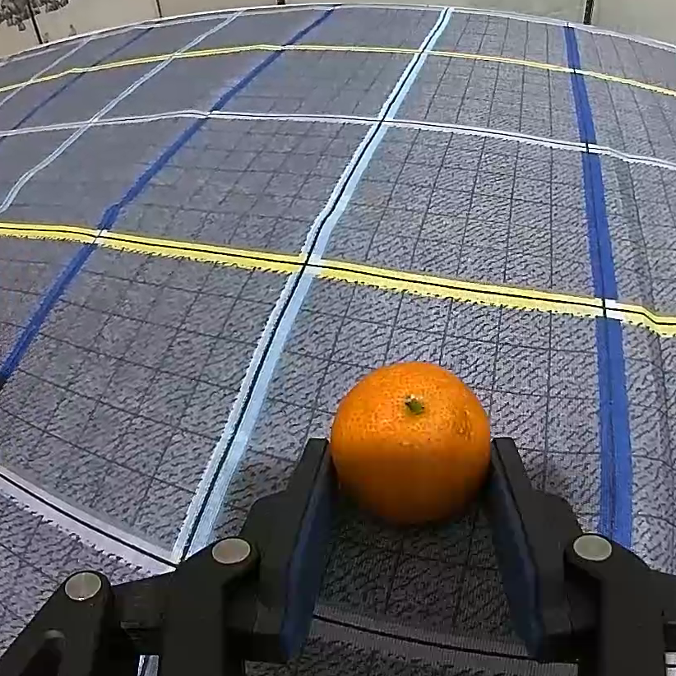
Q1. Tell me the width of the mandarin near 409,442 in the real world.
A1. It measures about 1.4 in.

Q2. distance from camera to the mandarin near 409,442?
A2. 4.0 in from the camera.

